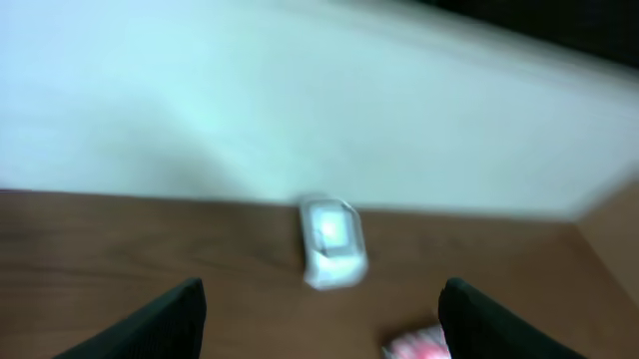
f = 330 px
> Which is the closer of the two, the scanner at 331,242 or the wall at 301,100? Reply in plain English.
The wall is nearer.
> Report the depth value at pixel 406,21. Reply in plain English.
40.1cm from the camera.
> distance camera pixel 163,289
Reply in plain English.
Roughly 46.1cm.
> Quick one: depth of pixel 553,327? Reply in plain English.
About 64.3cm.
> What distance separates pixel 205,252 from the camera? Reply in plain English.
Depth: 51.7cm.
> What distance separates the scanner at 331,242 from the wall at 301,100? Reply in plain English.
About 23.1cm apart.
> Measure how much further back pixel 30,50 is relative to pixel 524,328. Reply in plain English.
I'd say 28.3cm.
